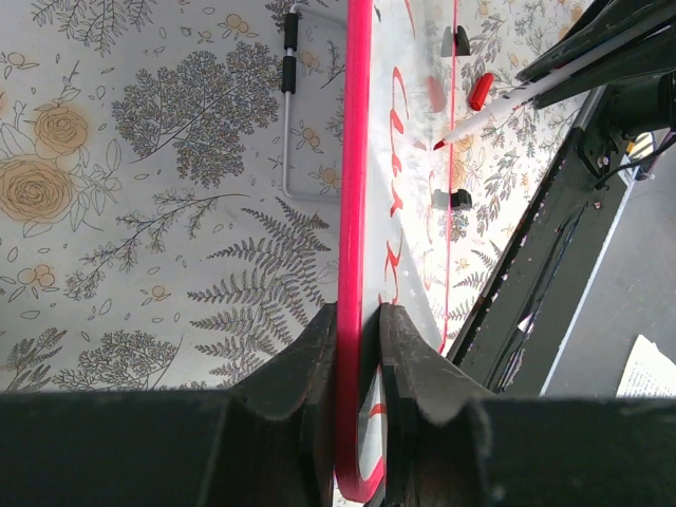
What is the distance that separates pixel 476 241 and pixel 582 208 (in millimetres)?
178

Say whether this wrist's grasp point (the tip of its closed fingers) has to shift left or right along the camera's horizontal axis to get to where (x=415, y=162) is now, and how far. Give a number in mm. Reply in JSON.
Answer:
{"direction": "right", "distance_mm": 27}

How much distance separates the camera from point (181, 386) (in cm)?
31.6

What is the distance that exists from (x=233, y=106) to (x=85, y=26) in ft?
0.324

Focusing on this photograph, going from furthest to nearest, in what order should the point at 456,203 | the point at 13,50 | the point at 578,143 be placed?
the point at 578,143 → the point at 456,203 → the point at 13,50

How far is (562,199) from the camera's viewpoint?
509mm

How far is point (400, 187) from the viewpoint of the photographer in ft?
0.556

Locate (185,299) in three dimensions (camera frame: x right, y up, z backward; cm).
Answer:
(-10.4, -3.2, -31.9)

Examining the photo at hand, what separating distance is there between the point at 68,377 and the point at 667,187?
747mm

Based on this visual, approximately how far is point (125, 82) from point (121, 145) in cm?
4.1

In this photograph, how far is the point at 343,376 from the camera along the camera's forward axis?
110 mm

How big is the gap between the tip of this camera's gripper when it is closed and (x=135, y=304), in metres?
0.211

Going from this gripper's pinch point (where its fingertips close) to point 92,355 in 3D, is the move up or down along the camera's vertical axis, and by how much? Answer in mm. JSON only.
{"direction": "down", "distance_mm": 43}

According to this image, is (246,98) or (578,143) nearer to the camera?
(246,98)

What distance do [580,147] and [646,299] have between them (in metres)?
0.245

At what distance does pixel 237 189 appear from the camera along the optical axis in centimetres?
33.7

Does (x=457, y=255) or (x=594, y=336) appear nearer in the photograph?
(x=457, y=255)

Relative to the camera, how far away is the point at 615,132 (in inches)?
21.52

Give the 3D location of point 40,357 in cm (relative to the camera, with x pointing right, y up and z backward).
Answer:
(-17.7, -6.2, -28.2)

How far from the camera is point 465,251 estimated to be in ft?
1.447

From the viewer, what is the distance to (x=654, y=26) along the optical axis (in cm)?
18.1

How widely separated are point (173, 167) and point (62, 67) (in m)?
0.084

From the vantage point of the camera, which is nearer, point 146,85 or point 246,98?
point 146,85

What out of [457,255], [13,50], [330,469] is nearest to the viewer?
[330,469]

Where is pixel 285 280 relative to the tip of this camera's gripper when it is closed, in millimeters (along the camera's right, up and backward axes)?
(-48, 0, -203)

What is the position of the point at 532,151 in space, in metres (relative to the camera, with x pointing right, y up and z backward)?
(0.218, 0.114, -0.491)

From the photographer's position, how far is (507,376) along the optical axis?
0.460 m
